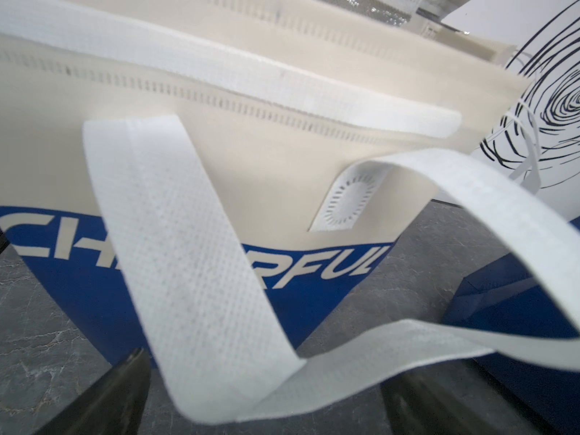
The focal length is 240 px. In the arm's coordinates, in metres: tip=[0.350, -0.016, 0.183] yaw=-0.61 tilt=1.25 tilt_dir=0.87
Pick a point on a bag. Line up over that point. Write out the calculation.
Bag: at (292, 114)
Spot straight below the gripper: (213, 421)
Error right in the picture ≈ -0.008 m, after correcting for the viewing angle (in raw pixels, the point is right of the landing spot)
Error up in the picture ≈ 0.047 m
Picture right, in the arm's axes = (cos(yaw), sin(yaw)) = (cos(-0.61), sin(-0.61)) = (0.820, -0.573)
Picture up, in the arm's axes = (-sin(yaw), cos(yaw)) = (0.573, 0.820)
Move = error right × picture right + error up × picture up = -0.008 × (0.820, -0.573) + 0.047 × (0.573, 0.820) = (0.020, 0.043) m
Target = tip + move = (0.350, -0.016) + (0.020, 0.043) = (0.370, 0.027) m
Length of the move = √(0.020² + 0.043²) = 0.047 m
Lined up before moving (within 0.02 m)? 0.047 ≥ 0.02, so no
